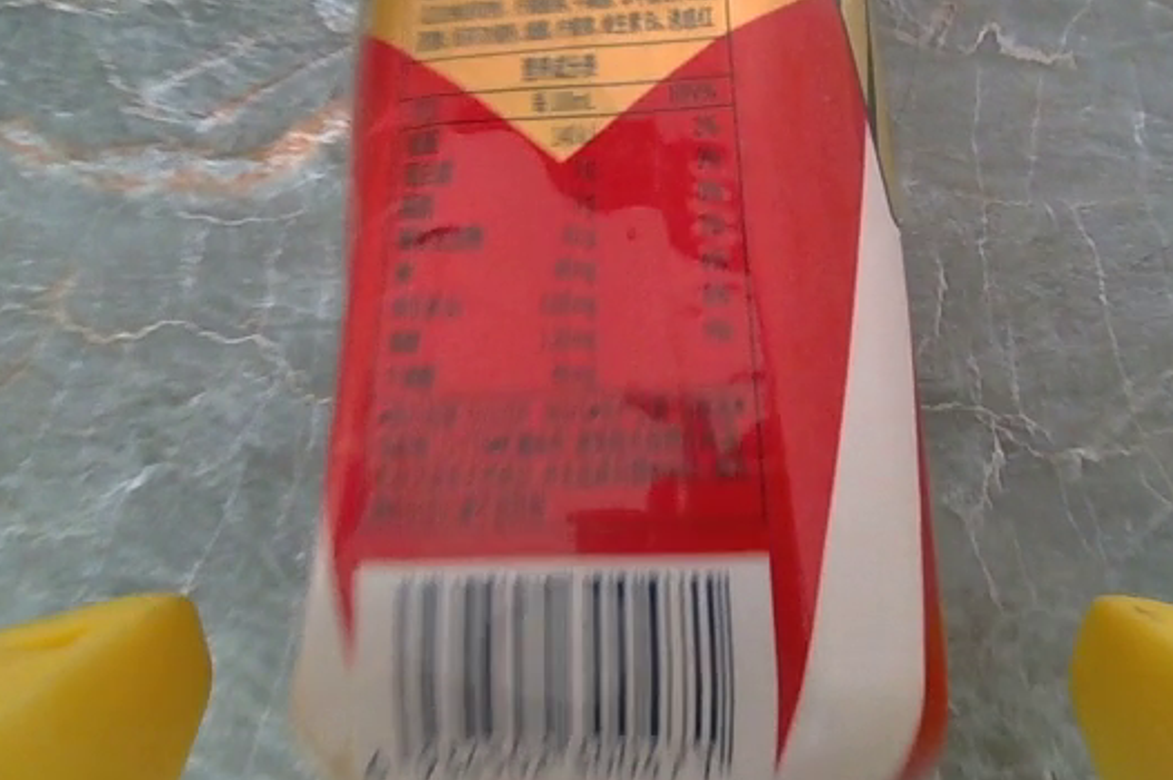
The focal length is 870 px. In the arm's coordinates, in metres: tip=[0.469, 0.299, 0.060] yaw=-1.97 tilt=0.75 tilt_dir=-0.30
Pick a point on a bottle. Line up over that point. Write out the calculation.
Bottle: at (627, 339)
Going straight down, the gripper lands at: (639, 636)
Error right in the picture ≈ 0.001 m
Error up in the picture ≈ 0.025 m
Picture right, in the arm's axes = (cos(yaw), sin(yaw)) = (cos(-1.97), sin(-1.97)) = (-0.389, -0.921)
Picture up, in the arm's axes = (-sin(yaw), cos(yaw)) = (0.921, -0.389)
Move = error right · picture right + error up · picture up = 0.001 · (-0.389, -0.921) + 0.025 · (0.921, -0.389) = (0.023, -0.011) m
Goal = tip + move = (0.469, 0.299) + (0.023, -0.011) = (0.492, 0.288) m
Distance to move = √(0.023² + (-0.011)²) = 0.025 m
Lined up before the move (within 0.02 m)? 0.025 ≥ 0.02, so no
